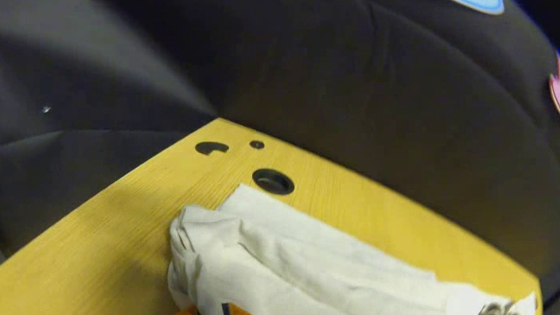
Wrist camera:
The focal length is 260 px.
What's the difference between how far the surface at (109, 134) is and how far the surface at (320, 247) is from the camera? Report lengths in centimetres.
14.5 centimeters farther.
Work out how far the surface at (396, 141) is from the camera's viewpoint. Report lengths in centimetres.
Approximately 35.0 centimeters.
I want to know how far the surface at (227, 194) is from the camera. Report lengths in centimetres.
Estimated at 26.1 centimeters.
How far would I have to move to get from the surface at (176, 219) to the surface at (320, 247) in a straight line? Report lengths in centimetres.
roughly 13.5 centimeters
which one is more distant the surface at (176, 219) or the surface at (330, 101)
The surface at (330, 101) is the more distant one.
